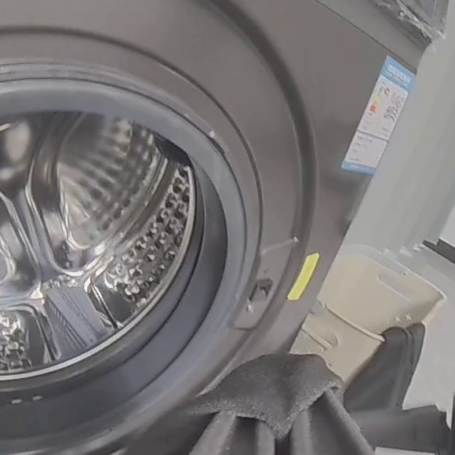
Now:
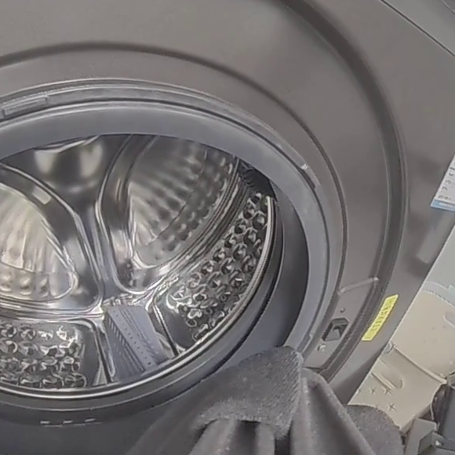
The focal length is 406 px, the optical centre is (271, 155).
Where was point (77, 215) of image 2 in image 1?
[8, 200]
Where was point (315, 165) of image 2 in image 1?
[225, 133]
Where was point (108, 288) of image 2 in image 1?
[46, 271]
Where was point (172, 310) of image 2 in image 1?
[110, 288]
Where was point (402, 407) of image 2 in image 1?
[341, 365]
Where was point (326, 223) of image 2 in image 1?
[240, 188]
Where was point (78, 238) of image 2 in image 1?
[11, 223]
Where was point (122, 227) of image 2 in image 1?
[54, 210]
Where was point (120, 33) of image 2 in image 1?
[31, 17]
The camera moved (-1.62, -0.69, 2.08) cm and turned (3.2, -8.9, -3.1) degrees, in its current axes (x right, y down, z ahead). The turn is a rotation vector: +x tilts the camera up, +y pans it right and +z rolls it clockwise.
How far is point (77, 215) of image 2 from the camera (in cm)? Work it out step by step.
Match in image 1: (8, 200)
Lens distortion: too large to triangulate
Depth by eye: about 49.3 cm
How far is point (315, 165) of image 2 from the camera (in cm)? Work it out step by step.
Match in image 1: (225, 133)
Lens distortion: small
Corrected for the turn = (225, 133) rotated by (-3.2, 8.9, 3.1) degrees = (289, 155)
Shift in x = 289 - 315 = -26 px
Pixels from centre = 289 - 271 = 18 px
Depth = (focal length * move right - pixels from centre * move ahead) / shift = (406 * (-1.62) - 18 * 2.08) / (-26) = (-657.72 - 37.44) / (-26) = -695.16 / (-26) = 26.7 cm
